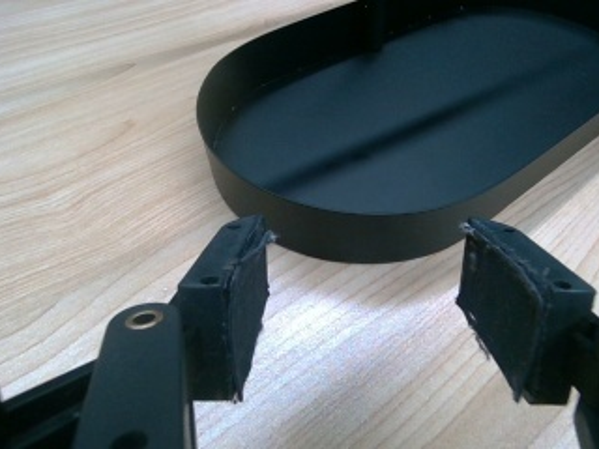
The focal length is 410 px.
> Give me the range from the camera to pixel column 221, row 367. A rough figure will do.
Roughly 8 cm.
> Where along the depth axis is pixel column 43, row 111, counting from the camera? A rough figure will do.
Roughly 24 cm.
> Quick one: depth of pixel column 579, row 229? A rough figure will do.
Roughly 17 cm.
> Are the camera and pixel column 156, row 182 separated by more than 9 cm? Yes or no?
Yes.
